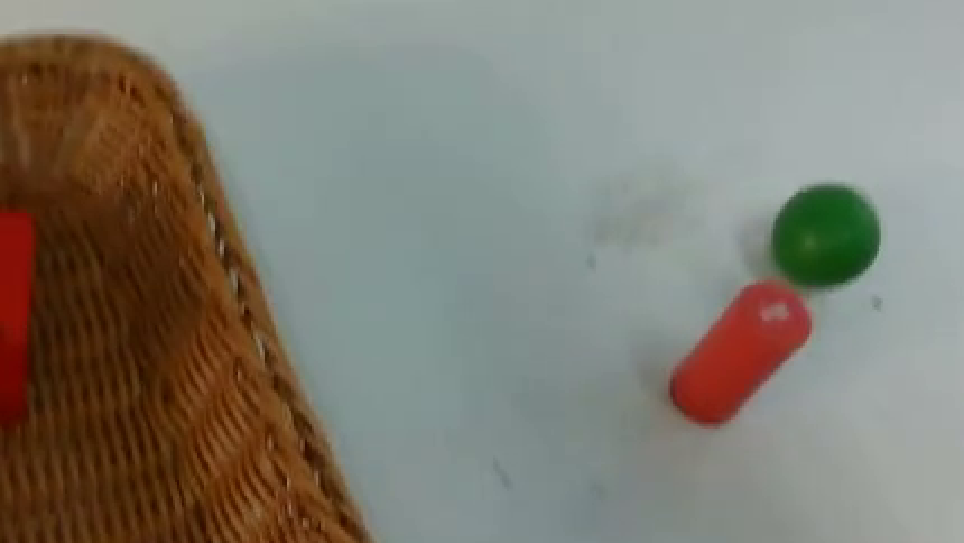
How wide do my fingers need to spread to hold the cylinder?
~0.028 m
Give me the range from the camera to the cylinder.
~0.496 m
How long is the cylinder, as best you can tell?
~0.065 m
